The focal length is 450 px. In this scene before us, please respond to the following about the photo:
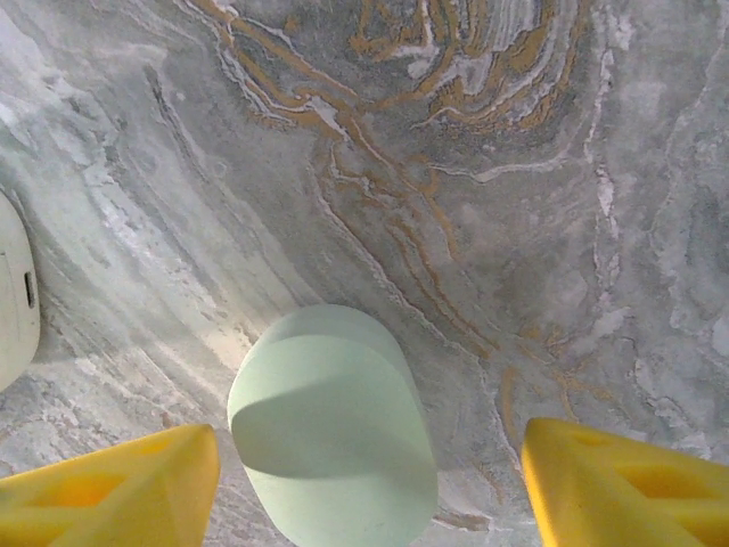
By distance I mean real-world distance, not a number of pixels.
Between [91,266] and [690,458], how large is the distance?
130mm

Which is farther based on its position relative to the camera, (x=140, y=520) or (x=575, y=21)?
(x=575, y=21)

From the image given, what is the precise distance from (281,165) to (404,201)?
29 mm

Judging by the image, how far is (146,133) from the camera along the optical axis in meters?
0.100

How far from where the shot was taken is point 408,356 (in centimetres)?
11.4

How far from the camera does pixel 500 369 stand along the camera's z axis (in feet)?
0.377

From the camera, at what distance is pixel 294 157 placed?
0.100m

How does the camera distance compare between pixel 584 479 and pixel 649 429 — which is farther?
pixel 649 429

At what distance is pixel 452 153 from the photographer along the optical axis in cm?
10.0

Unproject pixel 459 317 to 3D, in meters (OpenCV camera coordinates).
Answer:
(0.023, 0.011, 0.111)

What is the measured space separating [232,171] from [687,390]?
0.420 ft

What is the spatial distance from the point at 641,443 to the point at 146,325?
112 millimetres

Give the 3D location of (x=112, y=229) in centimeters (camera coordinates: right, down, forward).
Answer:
(-6.1, -1.1, 10.6)

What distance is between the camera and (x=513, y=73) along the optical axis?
95 millimetres

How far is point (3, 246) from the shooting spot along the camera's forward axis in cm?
9.5

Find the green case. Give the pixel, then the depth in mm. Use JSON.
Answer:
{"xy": [330, 422], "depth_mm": 76}

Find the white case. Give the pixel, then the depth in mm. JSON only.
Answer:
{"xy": [14, 291], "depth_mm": 98}

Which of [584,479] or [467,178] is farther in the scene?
[467,178]

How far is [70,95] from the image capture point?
0.319 feet
